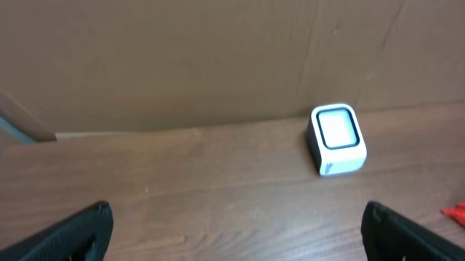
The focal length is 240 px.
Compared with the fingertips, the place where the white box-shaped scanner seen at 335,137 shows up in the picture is higher.
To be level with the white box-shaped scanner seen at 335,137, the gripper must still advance 13.3 inches.
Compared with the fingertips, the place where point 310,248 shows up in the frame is lower.
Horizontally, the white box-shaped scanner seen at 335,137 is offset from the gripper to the right.
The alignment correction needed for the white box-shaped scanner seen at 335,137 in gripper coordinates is 7.8 inches to the right and 5.6 inches down.
